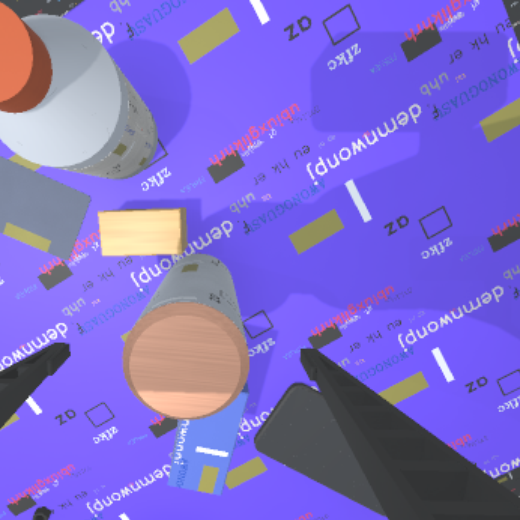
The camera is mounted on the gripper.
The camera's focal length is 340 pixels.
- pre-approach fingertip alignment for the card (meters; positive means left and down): 0.13, -0.06
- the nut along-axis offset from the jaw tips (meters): 0.13
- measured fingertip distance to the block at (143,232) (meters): 0.10
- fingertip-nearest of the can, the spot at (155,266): can
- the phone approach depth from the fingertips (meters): 0.12
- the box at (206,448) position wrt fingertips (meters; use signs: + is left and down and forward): -0.01, 0.07, 0.03
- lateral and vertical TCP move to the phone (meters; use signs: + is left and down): -0.10, 0.14
